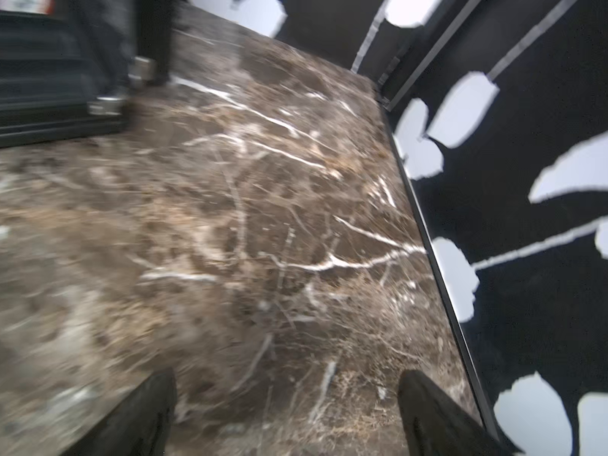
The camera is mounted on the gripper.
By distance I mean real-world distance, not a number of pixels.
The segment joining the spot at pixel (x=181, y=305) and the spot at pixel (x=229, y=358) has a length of 4.6 cm.
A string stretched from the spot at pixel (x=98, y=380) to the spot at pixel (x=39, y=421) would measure 2.6 cm.
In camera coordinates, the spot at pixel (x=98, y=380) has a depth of 12.9 cm.
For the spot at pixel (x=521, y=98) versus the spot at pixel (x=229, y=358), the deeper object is the spot at pixel (x=521, y=98).
